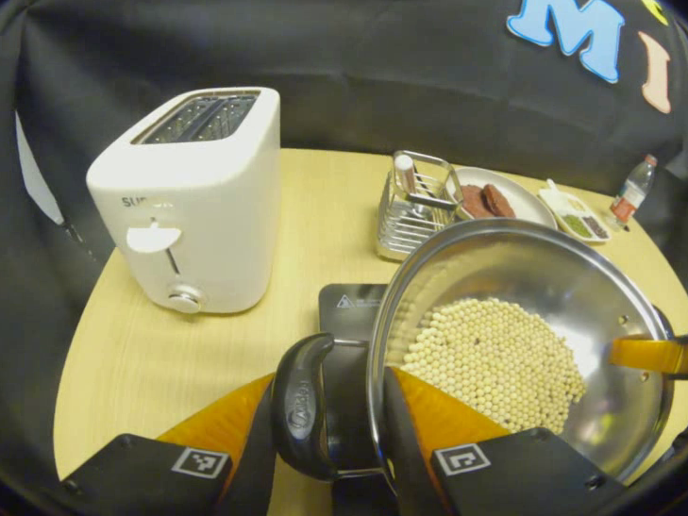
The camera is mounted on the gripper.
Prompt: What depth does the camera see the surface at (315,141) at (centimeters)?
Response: 53.0 cm or so.

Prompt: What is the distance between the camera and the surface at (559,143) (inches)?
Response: Its depth is about 21.0 in.

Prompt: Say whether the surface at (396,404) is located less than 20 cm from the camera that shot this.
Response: Yes.

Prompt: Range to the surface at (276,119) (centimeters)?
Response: Depth: 27.8 cm.

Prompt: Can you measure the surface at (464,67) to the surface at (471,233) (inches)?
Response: I'd say 17.4 in.

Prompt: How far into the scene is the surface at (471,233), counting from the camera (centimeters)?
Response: About 20.7 cm from the camera.

